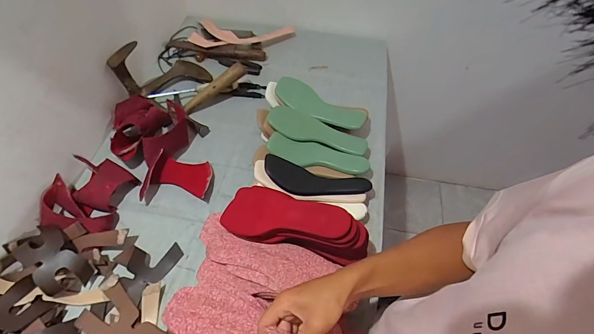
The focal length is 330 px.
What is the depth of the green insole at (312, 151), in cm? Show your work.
Opposite edges: (266, 143), (368, 170)
Actual span ≈ 23.7 cm
Span in the image = √((368 - 266)² + (170 - 143)²) = 106 px
Depth = focal length · actual span / span in the image = 330 · 23.7 / 106 = 73.8 cm
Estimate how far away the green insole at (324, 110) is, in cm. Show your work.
Opposite edges: (276, 83), (362, 126)
Actual span ≈ 23.0 cm
Span in the image = √((362 - 276)² + (126 - 83)²) = 96 px
Depth = focal length · actual span / span in the image = 330 · 23.0 / 96 = 79.1 cm
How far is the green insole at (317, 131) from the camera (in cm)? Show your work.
Opposite edges: (267, 115), (365, 153)
Actual span ≈ 24.4 cm
Span in the image = √((365 - 267)² + (153 - 115)²) = 105 px
Depth = focal length · actual span / span in the image = 330 · 24.4 / 105 = 76.7 cm
